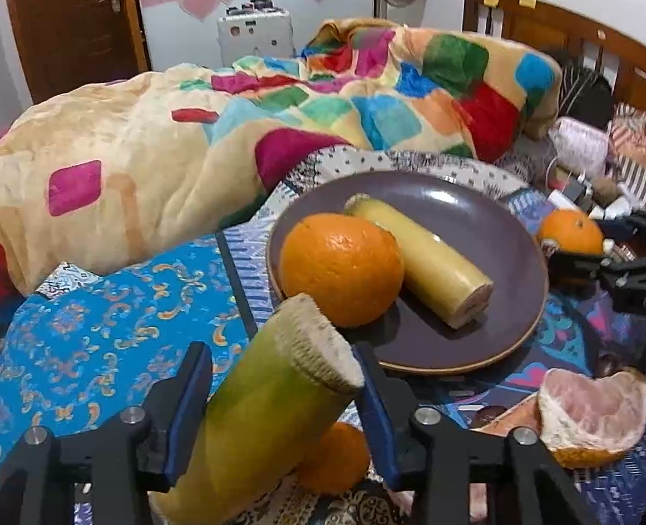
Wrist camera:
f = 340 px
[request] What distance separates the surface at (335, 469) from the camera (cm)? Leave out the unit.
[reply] 12.0
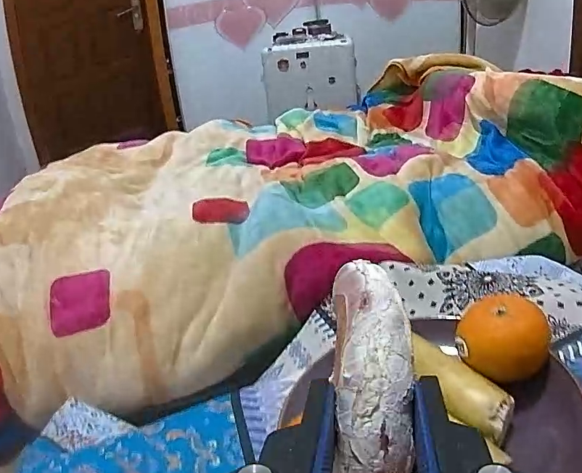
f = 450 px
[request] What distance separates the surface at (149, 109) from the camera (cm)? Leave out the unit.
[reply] 244.3
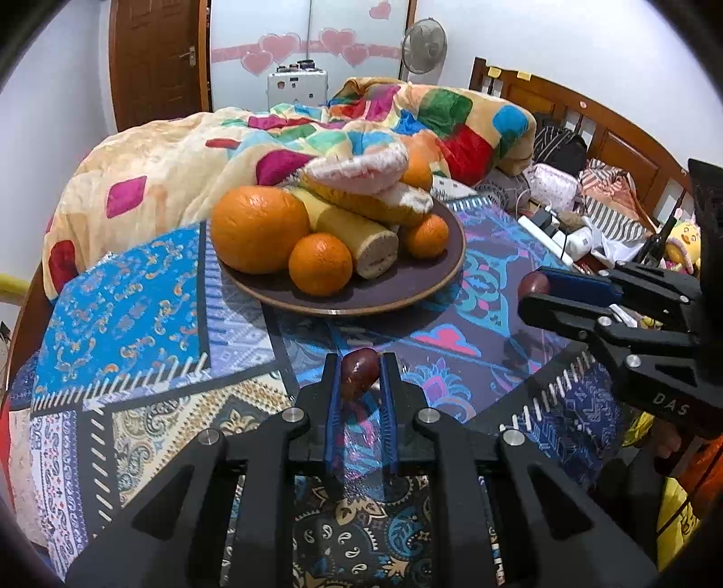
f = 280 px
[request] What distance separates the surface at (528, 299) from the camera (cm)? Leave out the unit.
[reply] 12.1
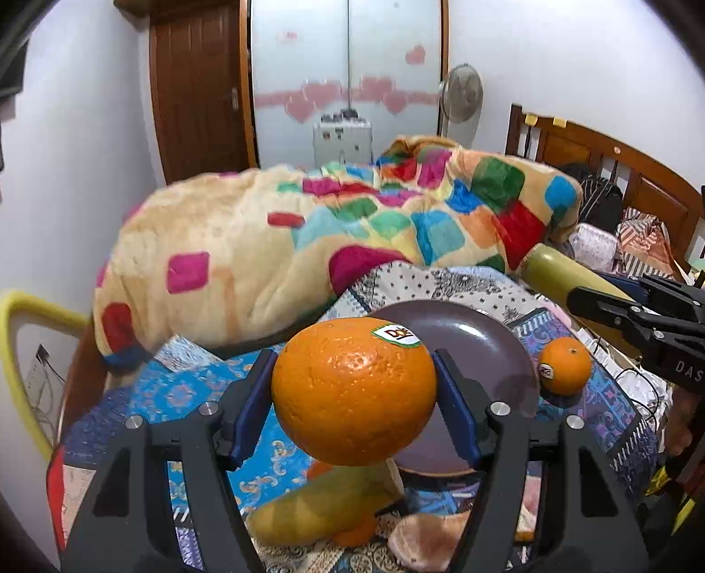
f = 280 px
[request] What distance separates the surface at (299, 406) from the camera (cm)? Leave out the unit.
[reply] 8.2
